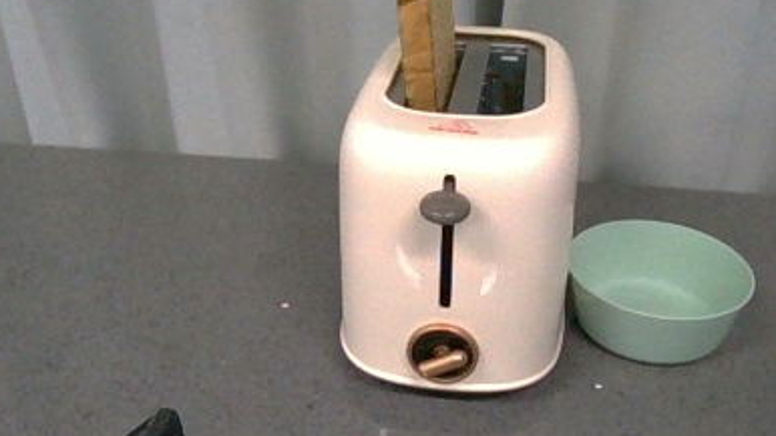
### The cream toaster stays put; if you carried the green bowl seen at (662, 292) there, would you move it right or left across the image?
Left

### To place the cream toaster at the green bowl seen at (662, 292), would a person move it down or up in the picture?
Down

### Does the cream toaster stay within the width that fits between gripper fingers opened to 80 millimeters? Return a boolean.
False

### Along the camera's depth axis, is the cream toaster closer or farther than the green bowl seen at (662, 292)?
Closer

